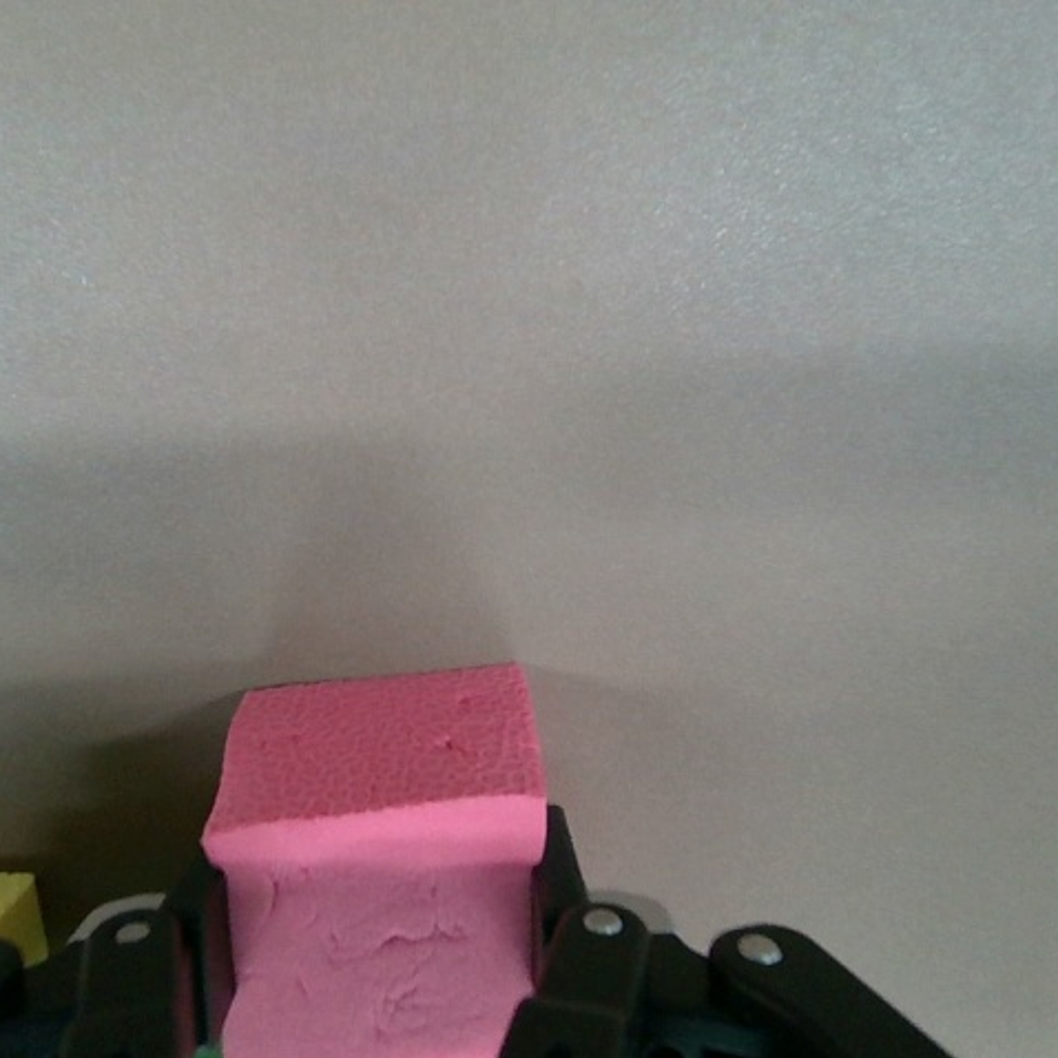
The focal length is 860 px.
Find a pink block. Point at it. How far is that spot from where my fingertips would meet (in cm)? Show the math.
Where the fingertips would meet: pixel (389, 846), depth ≈ 16.4 cm
Pink block: pixel (375, 835), depth ≈ 13.2 cm
Ahead = object depth - fingertip depth = 13.2 - 16.4 = -3.2 cm
Right of the fingertips ≈ 0.0 cm
Down from the fingertips ≈ -1.3 cm
Total distance = √(ahead² + right² + down²) = √((-3.2)² + 0.0² + (-1.3)²) = 3.5 cm
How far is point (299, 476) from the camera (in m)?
0.18
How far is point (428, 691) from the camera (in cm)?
17.1
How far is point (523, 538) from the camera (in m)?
0.18
